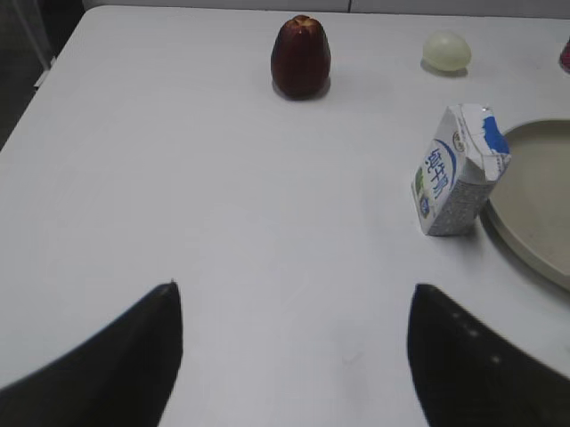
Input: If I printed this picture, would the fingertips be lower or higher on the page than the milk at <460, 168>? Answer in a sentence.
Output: The fingertips are lower in the picture.
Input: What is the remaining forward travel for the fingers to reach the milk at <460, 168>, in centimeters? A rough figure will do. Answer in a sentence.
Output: The along-axis distance from the fingertips to the milk at <460, 168> works out to 24 centimeters.
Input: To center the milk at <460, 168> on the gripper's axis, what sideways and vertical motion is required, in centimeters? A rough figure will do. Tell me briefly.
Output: It's 14 centimeters right and 3 centimeters down.
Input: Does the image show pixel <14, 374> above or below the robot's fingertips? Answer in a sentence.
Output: In the image, pixel <14, 374> is below the robot's fingertips.
